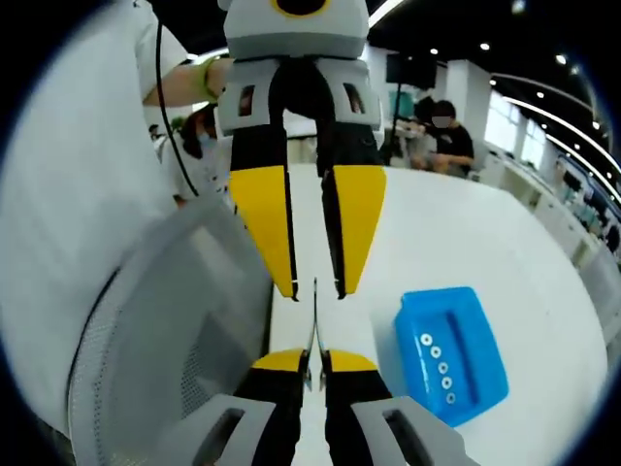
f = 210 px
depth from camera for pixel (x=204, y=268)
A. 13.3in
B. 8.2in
B
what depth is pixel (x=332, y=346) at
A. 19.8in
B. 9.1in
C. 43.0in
B
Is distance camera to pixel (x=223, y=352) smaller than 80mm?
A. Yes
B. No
B
